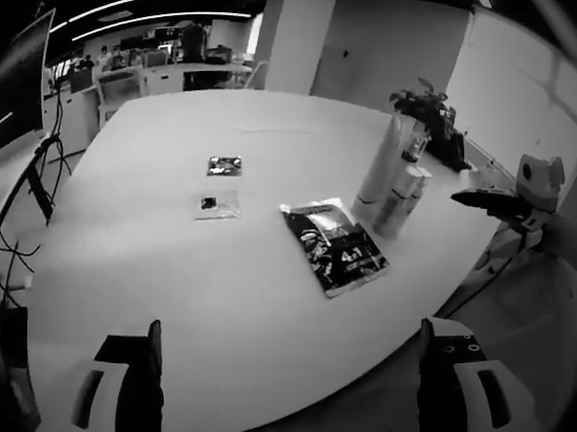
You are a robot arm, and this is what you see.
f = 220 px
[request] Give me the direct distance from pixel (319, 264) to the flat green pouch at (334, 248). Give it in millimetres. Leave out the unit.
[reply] 40
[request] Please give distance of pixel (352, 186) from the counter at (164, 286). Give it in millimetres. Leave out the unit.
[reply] 391
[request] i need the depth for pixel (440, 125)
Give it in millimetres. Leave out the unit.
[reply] 747
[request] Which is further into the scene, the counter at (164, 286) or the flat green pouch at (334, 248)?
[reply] flat green pouch
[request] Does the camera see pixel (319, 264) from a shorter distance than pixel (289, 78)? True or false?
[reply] True
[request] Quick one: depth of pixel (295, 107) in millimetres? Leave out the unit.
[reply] 845
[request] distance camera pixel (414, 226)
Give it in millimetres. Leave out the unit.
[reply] 384
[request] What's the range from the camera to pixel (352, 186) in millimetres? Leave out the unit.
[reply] 441
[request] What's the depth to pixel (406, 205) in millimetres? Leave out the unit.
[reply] 303
